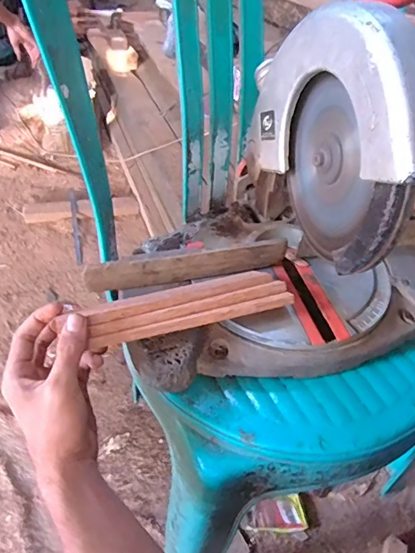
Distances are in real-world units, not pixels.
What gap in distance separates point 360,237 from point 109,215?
270 mm

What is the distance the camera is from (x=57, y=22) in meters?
0.390

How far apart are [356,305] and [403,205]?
0.192m

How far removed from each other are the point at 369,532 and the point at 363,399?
49.2cm

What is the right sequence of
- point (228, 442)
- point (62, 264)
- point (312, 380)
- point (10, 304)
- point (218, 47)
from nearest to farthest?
point (228, 442) < point (312, 380) < point (218, 47) < point (10, 304) < point (62, 264)

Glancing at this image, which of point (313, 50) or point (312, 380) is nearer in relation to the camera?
point (313, 50)

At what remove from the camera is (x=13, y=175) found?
1.686m

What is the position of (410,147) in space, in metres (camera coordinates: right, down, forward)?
(0.126, -0.080, 0.272)

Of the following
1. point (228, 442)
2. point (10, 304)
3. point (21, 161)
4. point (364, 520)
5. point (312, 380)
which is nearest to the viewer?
point (228, 442)

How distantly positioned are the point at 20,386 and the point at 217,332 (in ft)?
0.626

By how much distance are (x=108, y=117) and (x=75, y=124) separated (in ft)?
5.680

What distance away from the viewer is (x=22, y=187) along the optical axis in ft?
5.323

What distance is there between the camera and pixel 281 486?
0.431m

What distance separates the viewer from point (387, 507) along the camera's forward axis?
804 millimetres

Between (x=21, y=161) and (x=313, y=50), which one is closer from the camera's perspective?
(x=313, y=50)

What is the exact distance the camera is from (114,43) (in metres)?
2.136

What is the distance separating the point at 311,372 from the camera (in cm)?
45.0

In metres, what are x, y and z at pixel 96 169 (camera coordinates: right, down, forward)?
(-0.114, -0.110, 0.449)

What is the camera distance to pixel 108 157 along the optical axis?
5.972 ft

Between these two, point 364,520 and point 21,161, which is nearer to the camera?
point 364,520

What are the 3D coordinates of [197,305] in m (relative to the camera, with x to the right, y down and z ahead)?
(-0.009, 0.028, 0.419)

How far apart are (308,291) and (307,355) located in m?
0.084

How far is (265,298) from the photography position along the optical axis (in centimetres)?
43.7
